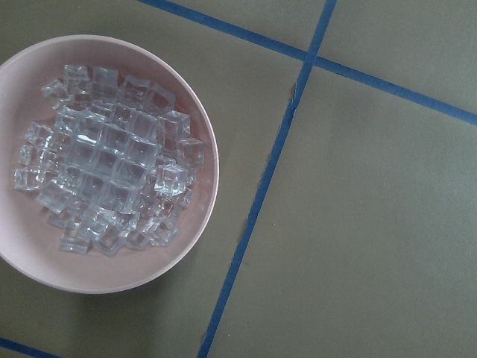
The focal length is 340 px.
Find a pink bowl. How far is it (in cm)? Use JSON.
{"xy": [28, 240], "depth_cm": 30.7}
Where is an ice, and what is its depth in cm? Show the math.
Position in the image: (55, 93)
Edge pixels: (47, 100), (66, 89)
Apparent span = sqrt((66 - 47)^2 + (100 - 89)^2) = 22 px
Actual span ≈ 2.0 cm
Distance from the camera = focal length * actual span / apparent span = 340 * 2.0 / 22 = 30.9 cm
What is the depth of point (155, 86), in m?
0.313
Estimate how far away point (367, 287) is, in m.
0.379
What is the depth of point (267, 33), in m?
0.354
